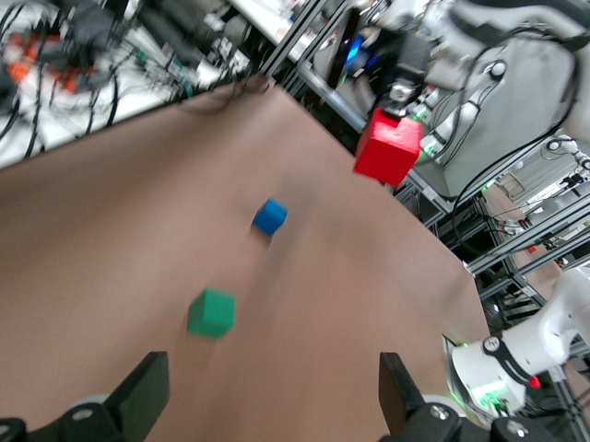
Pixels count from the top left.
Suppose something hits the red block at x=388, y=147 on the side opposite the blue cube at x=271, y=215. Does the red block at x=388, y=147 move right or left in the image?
Left.
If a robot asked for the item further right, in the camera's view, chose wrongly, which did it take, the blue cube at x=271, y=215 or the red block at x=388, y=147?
The blue cube.
